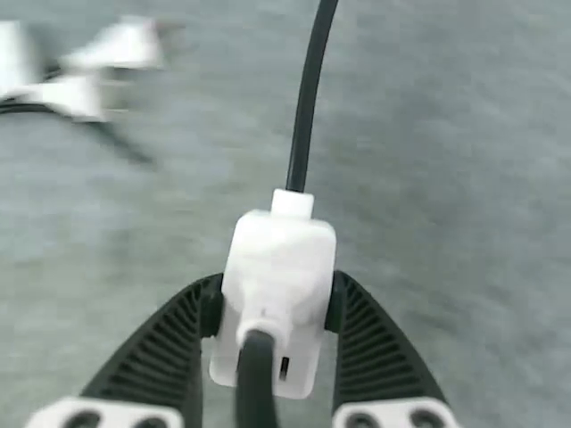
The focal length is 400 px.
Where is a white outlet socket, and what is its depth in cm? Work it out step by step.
Position in the image: (277, 268)
Edges: (222, 283), (328, 301)
Apparent size = sqrt((328 - 222)^2 + (301 - 283)^2) = 108 px
Physical size: about 3.2 cm
Distance = focal length * physical size / apparent size = 400 * 3.2 / 108 = 11.9 cm
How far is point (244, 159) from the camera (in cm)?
20.7
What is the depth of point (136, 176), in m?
0.205
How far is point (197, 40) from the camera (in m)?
0.210
